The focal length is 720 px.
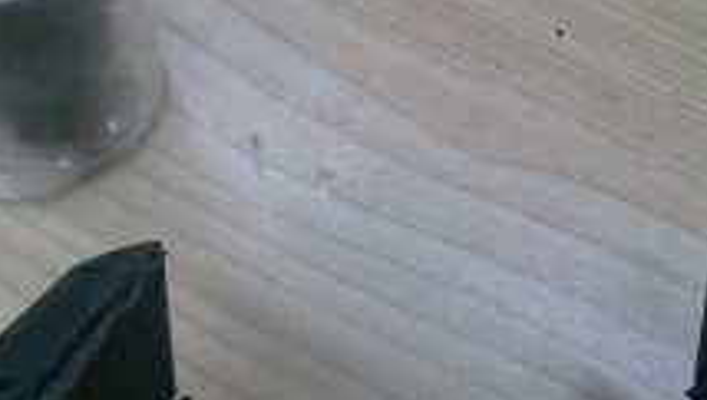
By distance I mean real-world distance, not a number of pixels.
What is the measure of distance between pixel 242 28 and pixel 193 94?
0.76 inches

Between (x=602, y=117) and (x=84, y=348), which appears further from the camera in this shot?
(x=602, y=117)

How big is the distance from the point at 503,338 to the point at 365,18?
0.248 feet

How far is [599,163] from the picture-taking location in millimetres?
137

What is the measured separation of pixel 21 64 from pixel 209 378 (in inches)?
2.39

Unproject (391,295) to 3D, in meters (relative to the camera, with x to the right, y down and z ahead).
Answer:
(0.007, 0.017, 0.125)

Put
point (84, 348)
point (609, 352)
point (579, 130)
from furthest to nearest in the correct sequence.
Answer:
point (579, 130), point (609, 352), point (84, 348)

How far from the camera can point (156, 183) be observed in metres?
0.138

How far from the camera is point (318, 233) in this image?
0.131 metres

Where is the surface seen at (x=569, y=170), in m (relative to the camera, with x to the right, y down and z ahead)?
(0.041, -0.006, 0.136)

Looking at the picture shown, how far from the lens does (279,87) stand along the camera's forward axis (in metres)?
0.148

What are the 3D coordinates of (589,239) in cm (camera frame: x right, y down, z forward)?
(4.3, 0.7, 12.9)

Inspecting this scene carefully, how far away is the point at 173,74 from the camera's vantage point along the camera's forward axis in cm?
15.0

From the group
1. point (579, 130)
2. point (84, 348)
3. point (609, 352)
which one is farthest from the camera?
point (579, 130)

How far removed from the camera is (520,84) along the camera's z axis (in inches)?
5.77

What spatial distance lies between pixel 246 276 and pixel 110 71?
0.153 feet

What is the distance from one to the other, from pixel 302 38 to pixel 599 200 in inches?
2.73

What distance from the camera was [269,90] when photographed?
5.80 inches

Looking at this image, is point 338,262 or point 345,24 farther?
point 345,24

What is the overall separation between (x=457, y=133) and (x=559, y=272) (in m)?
0.034

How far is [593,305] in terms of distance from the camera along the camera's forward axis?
0.403 ft

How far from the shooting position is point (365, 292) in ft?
0.412

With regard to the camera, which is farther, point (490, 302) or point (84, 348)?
point (490, 302)
